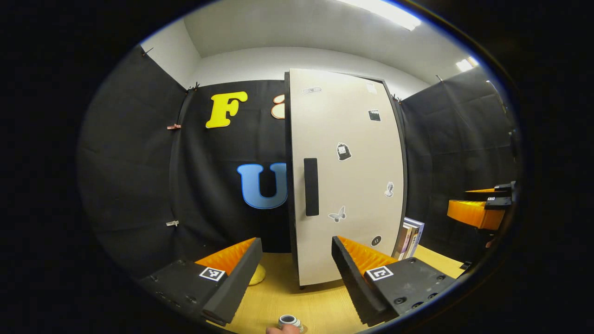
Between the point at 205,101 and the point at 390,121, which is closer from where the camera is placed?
the point at 390,121

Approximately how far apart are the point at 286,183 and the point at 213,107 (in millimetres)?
739

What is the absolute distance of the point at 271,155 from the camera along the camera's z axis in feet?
2.666

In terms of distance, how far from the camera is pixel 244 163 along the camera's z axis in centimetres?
79.0

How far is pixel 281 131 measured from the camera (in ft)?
2.786

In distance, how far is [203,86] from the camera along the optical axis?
0.812 meters

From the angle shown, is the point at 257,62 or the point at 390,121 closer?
the point at 390,121

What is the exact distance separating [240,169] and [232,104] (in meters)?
0.502

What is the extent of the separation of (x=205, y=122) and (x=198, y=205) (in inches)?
23.40

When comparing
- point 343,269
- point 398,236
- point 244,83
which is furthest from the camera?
point 244,83

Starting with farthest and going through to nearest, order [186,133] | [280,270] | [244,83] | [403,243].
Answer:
[244,83] → [186,133] → [280,270] → [403,243]

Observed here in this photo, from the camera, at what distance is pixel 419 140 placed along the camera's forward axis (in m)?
0.847

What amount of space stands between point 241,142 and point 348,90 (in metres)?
0.643

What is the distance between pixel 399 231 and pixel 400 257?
312mm

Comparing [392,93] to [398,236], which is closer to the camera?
[398,236]

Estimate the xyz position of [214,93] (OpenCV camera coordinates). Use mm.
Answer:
(-580, -615, 821)

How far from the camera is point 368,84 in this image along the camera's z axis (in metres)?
0.388

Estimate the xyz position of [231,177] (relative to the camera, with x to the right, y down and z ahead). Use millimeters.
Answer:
(-358, 54, 774)

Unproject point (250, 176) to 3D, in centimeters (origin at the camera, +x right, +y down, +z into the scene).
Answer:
(-24.2, 4.7, 77.9)

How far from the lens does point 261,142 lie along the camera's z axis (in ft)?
2.680

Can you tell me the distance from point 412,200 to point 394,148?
0.869 meters

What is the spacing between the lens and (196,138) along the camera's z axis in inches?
30.00

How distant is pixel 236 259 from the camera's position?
0.097 metres
